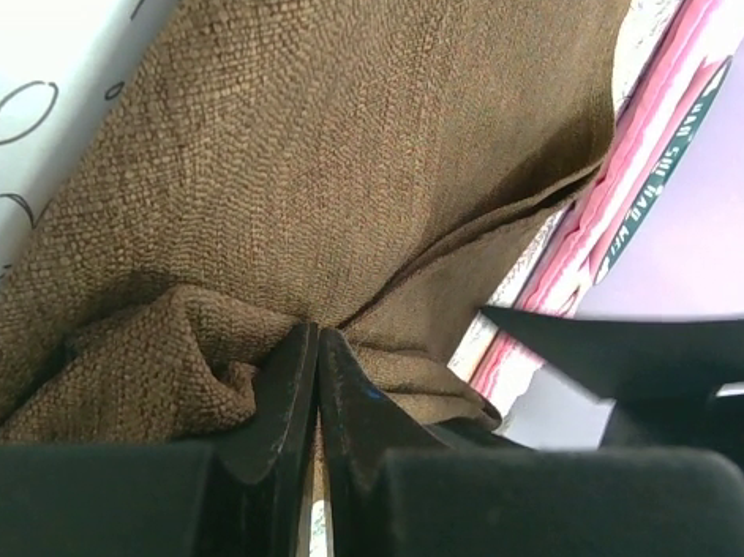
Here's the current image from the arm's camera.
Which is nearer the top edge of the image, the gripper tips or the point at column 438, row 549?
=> the gripper tips
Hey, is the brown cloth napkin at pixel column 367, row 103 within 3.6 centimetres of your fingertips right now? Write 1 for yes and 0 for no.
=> 0
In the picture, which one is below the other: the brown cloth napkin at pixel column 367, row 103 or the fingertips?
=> the fingertips
